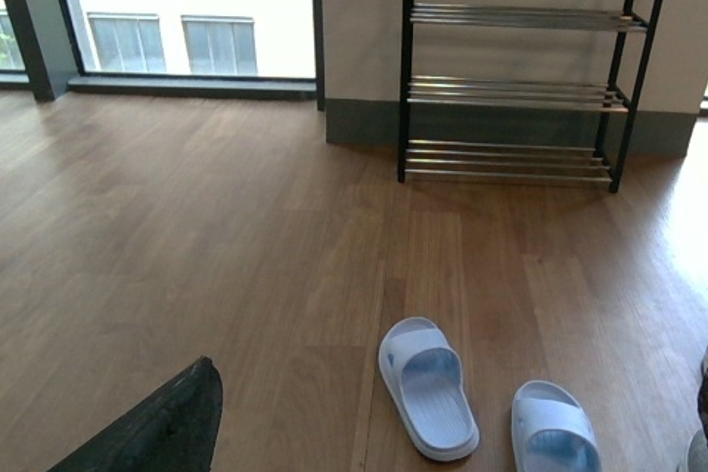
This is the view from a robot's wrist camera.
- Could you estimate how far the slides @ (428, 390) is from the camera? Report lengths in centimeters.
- Around 76.1 cm.
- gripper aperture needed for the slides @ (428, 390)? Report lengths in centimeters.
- Close to 10.0 cm.
